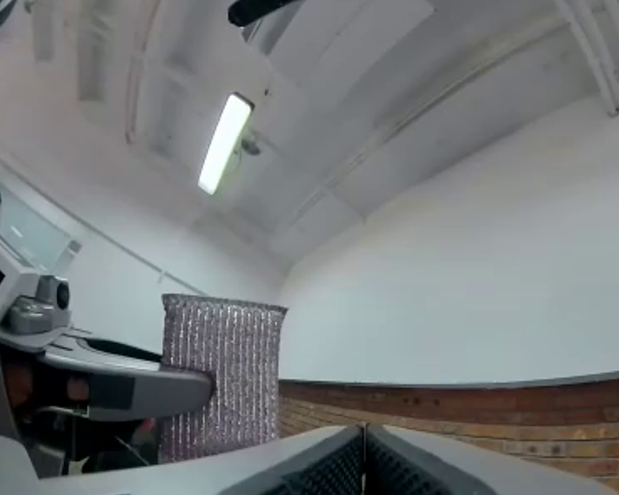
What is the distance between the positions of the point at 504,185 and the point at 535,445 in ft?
4.480

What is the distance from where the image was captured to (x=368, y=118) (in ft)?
6.403

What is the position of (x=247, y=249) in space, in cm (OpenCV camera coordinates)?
(-83.2, 1.2, 346.8)

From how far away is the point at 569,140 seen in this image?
97.0 centimetres

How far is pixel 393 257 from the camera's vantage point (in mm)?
1732

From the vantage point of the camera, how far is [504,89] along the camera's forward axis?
1326 mm

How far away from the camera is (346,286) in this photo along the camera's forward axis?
204.2 cm

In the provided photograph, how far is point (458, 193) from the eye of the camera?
5.084 ft

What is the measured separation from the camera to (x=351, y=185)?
242.4 centimetres

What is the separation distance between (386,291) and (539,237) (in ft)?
3.090

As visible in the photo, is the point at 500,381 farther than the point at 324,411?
No

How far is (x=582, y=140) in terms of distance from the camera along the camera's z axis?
887mm

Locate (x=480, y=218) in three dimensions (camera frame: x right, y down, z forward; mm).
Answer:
(949, -197, 1238)

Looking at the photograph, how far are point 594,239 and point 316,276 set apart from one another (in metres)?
2.353

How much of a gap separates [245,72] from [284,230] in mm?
1754

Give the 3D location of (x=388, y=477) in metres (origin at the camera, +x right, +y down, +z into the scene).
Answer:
(0.027, 0.090, 0.071)

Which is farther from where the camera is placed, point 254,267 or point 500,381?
point 254,267

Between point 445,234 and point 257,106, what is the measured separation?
6.318 feet

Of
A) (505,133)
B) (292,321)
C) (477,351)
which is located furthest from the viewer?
(292,321)

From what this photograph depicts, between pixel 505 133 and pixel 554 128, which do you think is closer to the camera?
pixel 554 128

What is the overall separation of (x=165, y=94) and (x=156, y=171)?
98.6 centimetres

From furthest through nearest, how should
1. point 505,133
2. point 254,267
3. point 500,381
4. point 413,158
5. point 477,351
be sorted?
1. point 254,267
2. point 413,158
3. point 505,133
4. point 477,351
5. point 500,381

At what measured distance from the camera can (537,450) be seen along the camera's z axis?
458mm
